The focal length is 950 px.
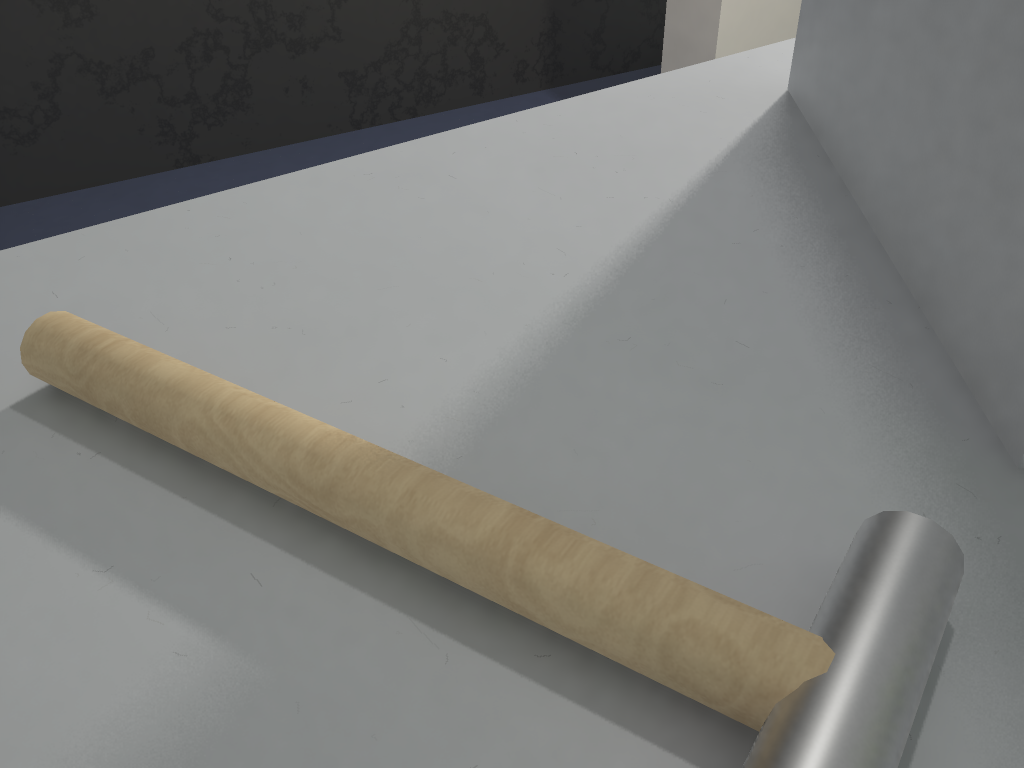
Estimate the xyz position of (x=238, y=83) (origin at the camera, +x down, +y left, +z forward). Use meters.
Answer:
(-0.873, 0.795, 2.773)

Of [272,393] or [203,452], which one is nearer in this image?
[203,452]

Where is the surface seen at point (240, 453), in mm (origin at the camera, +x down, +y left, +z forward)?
(20, 77, 272)

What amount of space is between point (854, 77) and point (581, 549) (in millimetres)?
323

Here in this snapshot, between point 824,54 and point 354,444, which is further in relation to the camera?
point 824,54

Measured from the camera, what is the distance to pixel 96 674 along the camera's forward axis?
0.232 meters

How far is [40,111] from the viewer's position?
8.308 ft

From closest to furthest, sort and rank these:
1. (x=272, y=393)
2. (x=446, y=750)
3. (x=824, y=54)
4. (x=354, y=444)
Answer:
(x=446, y=750) < (x=354, y=444) < (x=272, y=393) < (x=824, y=54)

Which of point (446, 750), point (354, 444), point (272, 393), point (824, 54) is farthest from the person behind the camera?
point (824, 54)

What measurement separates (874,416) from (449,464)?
0.140 m

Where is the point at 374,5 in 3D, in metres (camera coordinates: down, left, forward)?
(-1.139, 0.414, 2.873)

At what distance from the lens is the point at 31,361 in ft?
1.034

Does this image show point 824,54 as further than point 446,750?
Yes

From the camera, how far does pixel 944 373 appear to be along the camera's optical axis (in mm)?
333

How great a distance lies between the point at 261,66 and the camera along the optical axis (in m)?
2.784

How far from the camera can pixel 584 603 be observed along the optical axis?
223 millimetres

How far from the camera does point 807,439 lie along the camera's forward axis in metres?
0.304

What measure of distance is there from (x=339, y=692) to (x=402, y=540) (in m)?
0.041

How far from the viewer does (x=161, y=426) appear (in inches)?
11.34

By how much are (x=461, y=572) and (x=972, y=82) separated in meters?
0.243

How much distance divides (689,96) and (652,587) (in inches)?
16.43

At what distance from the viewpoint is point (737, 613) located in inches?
8.41

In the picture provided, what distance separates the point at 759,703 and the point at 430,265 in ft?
0.802
